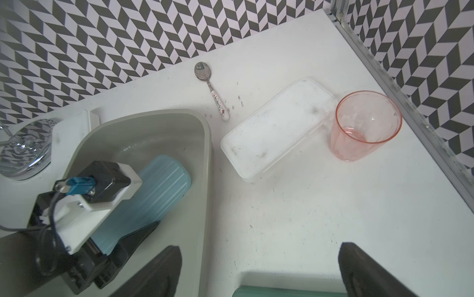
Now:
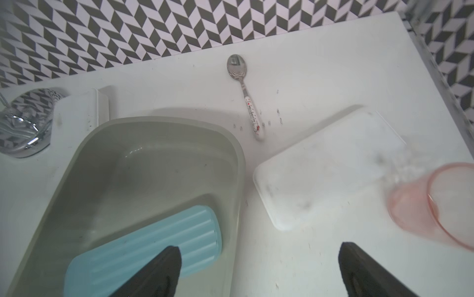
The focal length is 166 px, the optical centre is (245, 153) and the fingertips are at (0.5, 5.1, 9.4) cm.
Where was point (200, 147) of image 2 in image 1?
[178, 135]
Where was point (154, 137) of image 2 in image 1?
[139, 135]
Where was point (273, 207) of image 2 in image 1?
[237, 162]
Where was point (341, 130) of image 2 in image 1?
[285, 97]
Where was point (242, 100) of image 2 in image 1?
[210, 95]
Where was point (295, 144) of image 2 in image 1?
[251, 115]
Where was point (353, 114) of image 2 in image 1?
[293, 84]
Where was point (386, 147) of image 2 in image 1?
[318, 101]
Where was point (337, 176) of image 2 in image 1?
[285, 129]
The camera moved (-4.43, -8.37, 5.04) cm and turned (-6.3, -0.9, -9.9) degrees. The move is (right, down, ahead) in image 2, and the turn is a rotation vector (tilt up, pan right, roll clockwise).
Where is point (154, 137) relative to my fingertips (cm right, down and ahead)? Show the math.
Same point in image 1: (139, 135)
Lens distortion: small
Corrected for the turn = (139, 135) rotated by (6.3, 0.9, 9.9) degrees = (146, 98)
Shift in y = 98 - 137 = -39 px
Pixels from centre = 98 - 153 = -55 px
Depth = (focal length · move down - pixels from centre · move ahead) / shift = (166 · (-8.37) - (-55) · 5.04) / (-39) = (-1389.42 - (-277.2)) / (-39) = -1112.22 / (-39) = 28.5 cm
Right of the camera ≈ -15.6 cm
Down from the camera ≈ -2.5 cm
From the fingertips = (right, down, depth) - fingertips = (-15.6, -2.5, 28.5) - (0.5, 5.1, 9.4) = (-16.1, -7.6, 19.1) cm
Between the fingers? no
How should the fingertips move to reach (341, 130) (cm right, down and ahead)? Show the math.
Same point in image 1: (285, 97)
Lens distortion: small, but non-square pixels can throw off triangulation
Depth ≈ 25.1 cm
Right of the camera ≈ 14.5 cm
Down from the camera ≈ -3.3 cm
From the fingertips = (right, down, depth) - fingertips = (14.5, -3.3, 25.1) - (0.5, 5.1, 9.4) = (14.0, -8.4, 15.7) cm
Between the fingers? no
